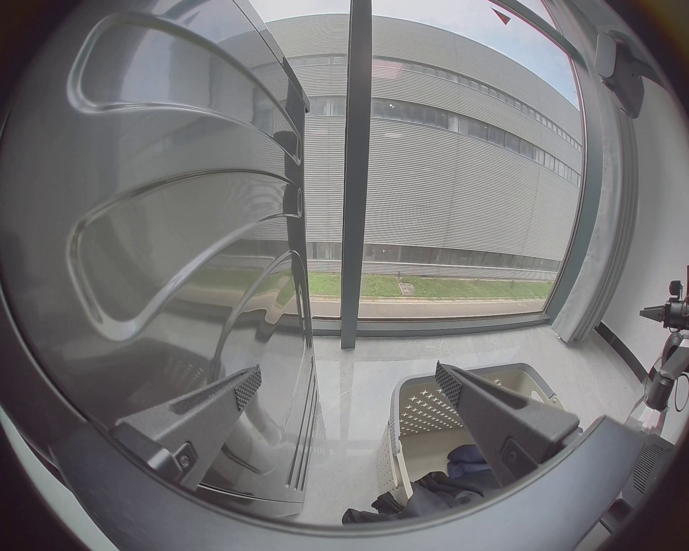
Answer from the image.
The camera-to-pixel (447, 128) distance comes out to 56.2 cm.
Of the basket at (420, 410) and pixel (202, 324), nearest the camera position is pixel (202, 324).
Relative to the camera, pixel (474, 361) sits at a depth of 72.5 cm.
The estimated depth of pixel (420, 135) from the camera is 58.5 cm.
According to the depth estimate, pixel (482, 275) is 84.2 cm from the camera.
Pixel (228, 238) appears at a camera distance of 11.4 cm.
